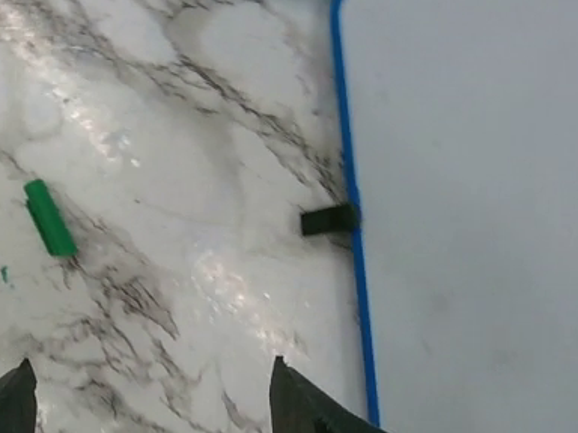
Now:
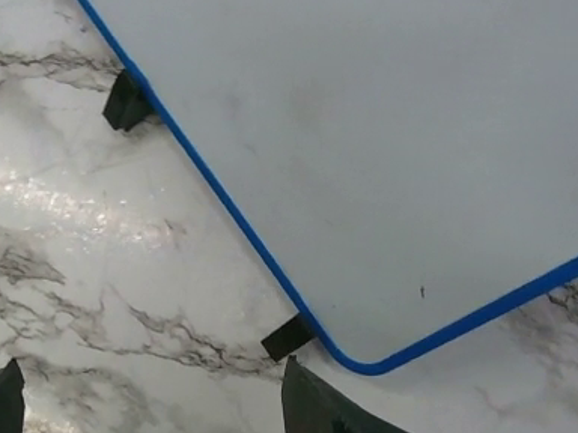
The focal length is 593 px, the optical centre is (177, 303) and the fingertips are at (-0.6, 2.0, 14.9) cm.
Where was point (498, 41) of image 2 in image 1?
out of view
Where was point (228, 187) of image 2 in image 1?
[379, 355]
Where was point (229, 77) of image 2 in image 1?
[447, 281]
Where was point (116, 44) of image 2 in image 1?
[352, 170]
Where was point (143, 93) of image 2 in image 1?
[352, 227]
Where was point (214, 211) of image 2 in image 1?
[340, 347]
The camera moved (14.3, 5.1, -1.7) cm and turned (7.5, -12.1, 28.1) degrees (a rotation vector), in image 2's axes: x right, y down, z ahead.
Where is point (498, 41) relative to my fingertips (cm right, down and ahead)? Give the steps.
Same point in image 1: out of view, so can't triangulate
Depth ≈ 17.9 cm
Right of the camera ≈ 9.9 cm
Down from the camera ≈ -8.1 cm
Offset = (right, down, depth) − fingertips = (9.9, -8.1, 17.9) − (-0.6, 2.0, 14.9) = (10.5, -10.1, 3.0) cm
Between the fingers? no
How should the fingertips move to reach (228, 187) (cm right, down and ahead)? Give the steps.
Same point in image 1: (379, 355)
Lens distortion: small
Without the rotation = (379, 355) rotated by (-7.5, 12.1, -28.1) degrees = (551, 295)
Disparity in x = 551 − 228 = 323 px
Pixels from centre = 551 − 177 = 374 px
Depth = (focal length × move right − pixels from centre × move ahead) ÷ disparity = (593 × 14.3 − 374 × (-1.7)) ÷ 323 = (8479.9 − (-635.8)) ÷ 323 = 9115.7 ÷ 323 = 28.2 cm
Right of the camera = (x − centre x) × depth ÷ focal length = (228 − 177) × 28.2 ÷ 593 = 2.4 cm
Down from the camera = (y − centre y) × depth ÷ focal length = (187 − 303) × 28.2 ÷ 593 = -5.5 cm
Offset = (right, down, depth) − fingertips = (2.4, -5.5, 28.2) − (-0.6, 2.0, 14.9) = (3.0, -7.5, 13.3) cm
Between the fingers? no
